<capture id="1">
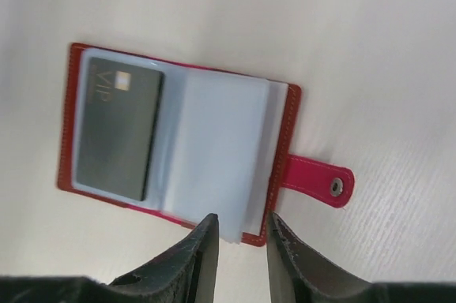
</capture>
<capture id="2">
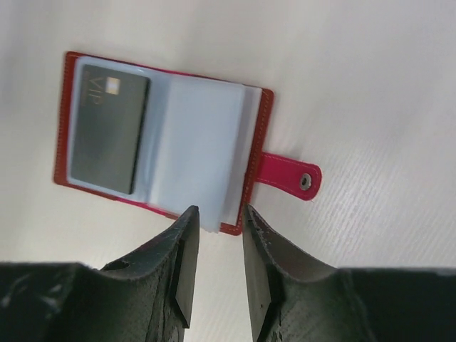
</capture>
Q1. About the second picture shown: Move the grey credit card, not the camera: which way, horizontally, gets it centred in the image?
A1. right

